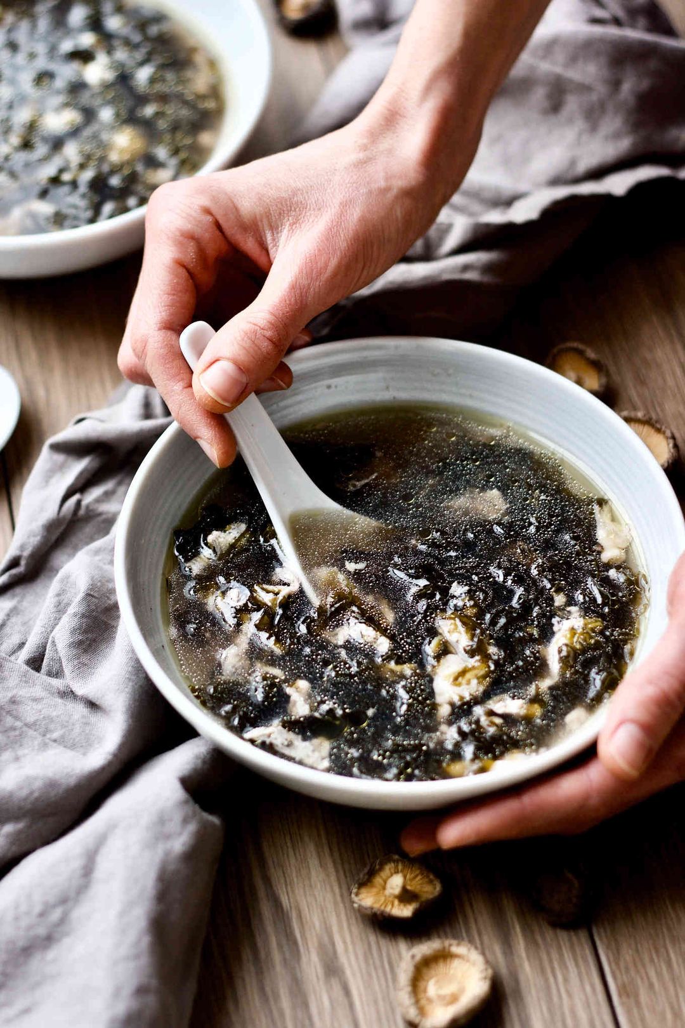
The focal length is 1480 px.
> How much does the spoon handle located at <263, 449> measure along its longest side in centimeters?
~9.5 cm
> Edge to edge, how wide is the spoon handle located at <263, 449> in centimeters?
~1.6 cm
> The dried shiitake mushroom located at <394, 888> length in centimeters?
~3.0 cm
